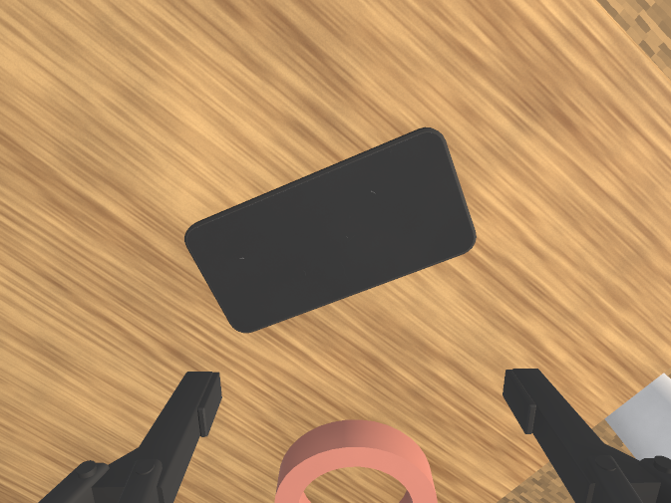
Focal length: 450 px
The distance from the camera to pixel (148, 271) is 26.2 cm.
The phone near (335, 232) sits 24.3 cm from the camera.
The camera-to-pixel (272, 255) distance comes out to 24.9 cm.
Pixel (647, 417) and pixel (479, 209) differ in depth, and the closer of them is pixel (479, 209).
